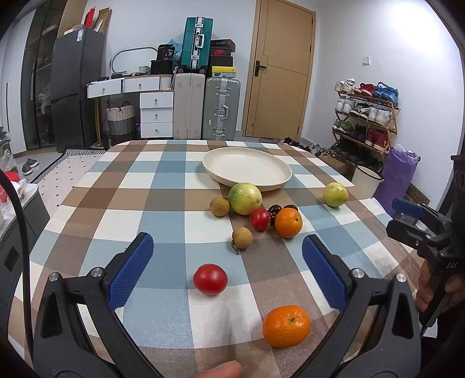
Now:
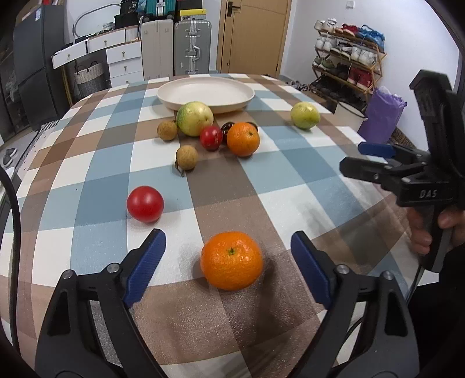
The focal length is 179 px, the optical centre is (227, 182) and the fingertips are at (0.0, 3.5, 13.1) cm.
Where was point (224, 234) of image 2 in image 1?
[285, 307]
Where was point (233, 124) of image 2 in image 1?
[280, 208]
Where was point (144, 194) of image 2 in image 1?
[211, 272]
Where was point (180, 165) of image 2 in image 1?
[237, 244]
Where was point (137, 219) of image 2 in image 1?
[202, 291]
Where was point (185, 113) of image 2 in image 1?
[239, 194]
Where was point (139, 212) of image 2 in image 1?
[206, 286]
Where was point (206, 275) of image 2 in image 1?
[266, 337]
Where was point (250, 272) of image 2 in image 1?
[304, 333]
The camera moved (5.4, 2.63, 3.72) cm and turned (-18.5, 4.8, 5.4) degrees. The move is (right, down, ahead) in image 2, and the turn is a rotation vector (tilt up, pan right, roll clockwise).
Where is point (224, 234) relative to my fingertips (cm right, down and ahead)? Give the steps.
Match in image 1: (285, 307)
Lens distortion: too large to triangulate
Depth by eye: about 13.3 cm
Right of the camera = (x - centre x) * depth / focal length = (224 - 227) * 13.3 / 179 = -0.2 cm
Down from the camera = (y - centre y) * depth / focal length = (234 - 182) * 13.3 / 179 = 3.9 cm
From the fingertips = (right, down, depth) - fingertips = (-0.2, 3.9, 13.3) - (0.0, 3.5, 13.1) = (-0.2, 0.4, 0.2) cm
Between the fingers? yes
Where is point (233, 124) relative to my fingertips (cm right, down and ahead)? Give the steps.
Match in image 1: (280, 208)
Lens distortion: small
Corrected for the turn = (280, 208) rotated by (18.5, -4.8, -5.4) degrees = (264, 145)
Shift in x = 264 - 233 = 31 px
Pixels from centre = 264 - 227 = 37 px
Depth = (focal length * move right - pixels from centre * move ahead) / shift = (179 * 5.4 - 37 * 3.72) / 31 = (966.6 - 137.64) / 31 = 828.96 / 31 = 26.7 cm
Right of the camera: about 1.0 cm
Down from the camera: about -9.1 cm
From the fingertips = (right, down, depth) - fingertips = (1.0, -9.1, 26.7) - (0.0, 3.5, 13.1) = (1.0, -12.6, 13.6) cm
Between the fingers? no
